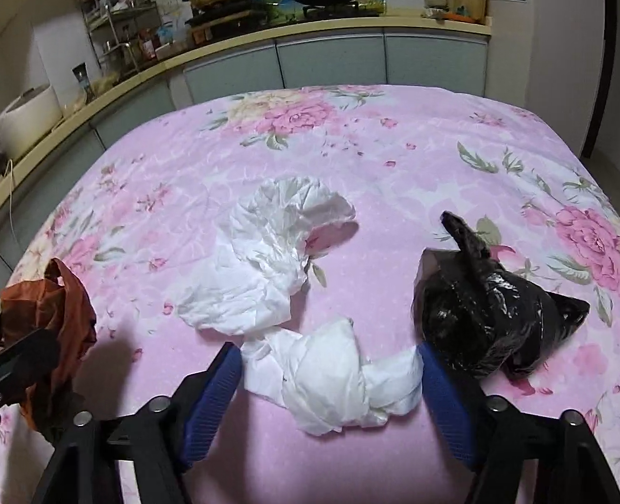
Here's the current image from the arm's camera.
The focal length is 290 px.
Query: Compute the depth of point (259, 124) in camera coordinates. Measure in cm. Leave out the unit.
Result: 29.2
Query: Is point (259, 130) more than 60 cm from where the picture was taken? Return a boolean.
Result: false
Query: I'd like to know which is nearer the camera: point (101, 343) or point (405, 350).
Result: point (405, 350)
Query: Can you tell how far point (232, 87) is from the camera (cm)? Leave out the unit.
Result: 92.9
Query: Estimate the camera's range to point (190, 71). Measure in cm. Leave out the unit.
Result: 87.2
